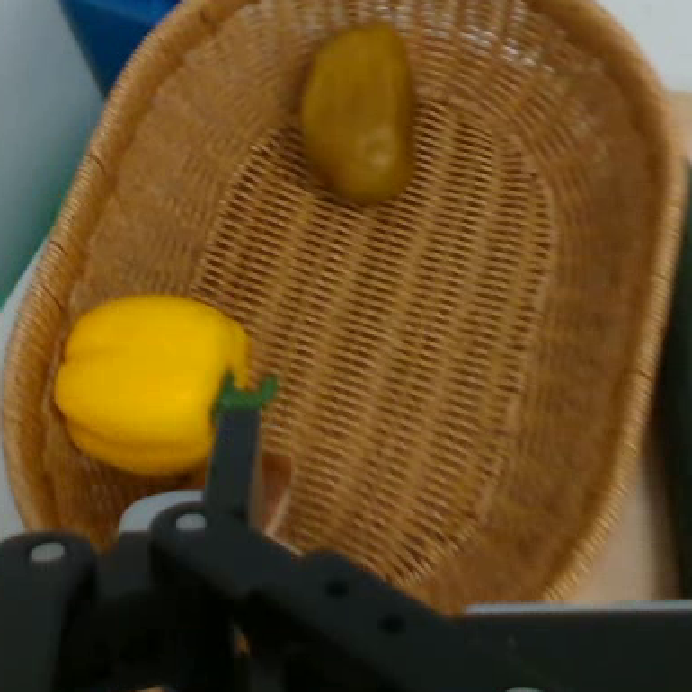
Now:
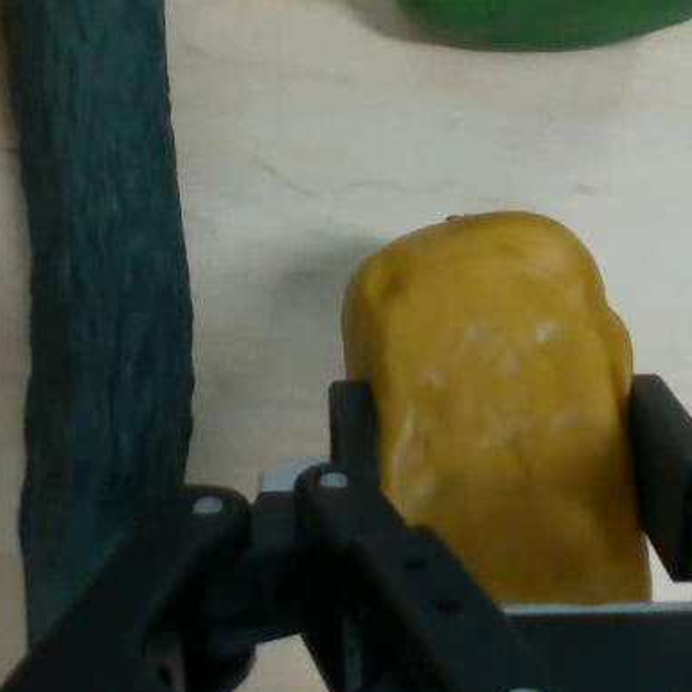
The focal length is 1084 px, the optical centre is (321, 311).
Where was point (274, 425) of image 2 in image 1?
out of view
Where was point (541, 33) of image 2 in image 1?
out of view
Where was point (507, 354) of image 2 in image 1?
out of view
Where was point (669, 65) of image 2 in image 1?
out of view
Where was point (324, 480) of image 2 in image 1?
on the gripper
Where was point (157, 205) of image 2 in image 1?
out of view
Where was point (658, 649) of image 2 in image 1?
on the gripper
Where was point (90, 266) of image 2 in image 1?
out of view
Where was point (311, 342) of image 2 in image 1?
out of view
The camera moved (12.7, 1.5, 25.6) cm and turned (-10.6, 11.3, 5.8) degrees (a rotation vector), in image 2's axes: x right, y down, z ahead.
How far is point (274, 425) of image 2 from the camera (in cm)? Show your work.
Same point in image 1: out of view, so can't triangulate
Depth ≈ 26.1 cm
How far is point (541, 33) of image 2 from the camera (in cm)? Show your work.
Same point in image 1: out of view, so can't triangulate
Depth ≈ 27.9 cm
